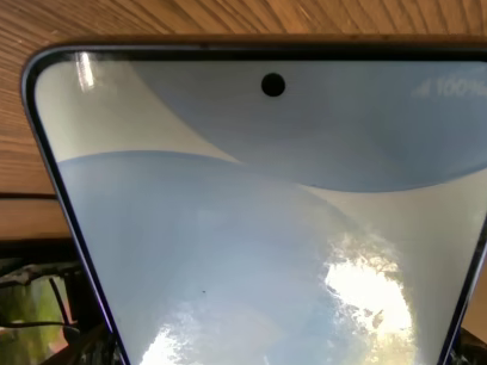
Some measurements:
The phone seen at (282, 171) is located 49 mm from the end effector's fingertips.
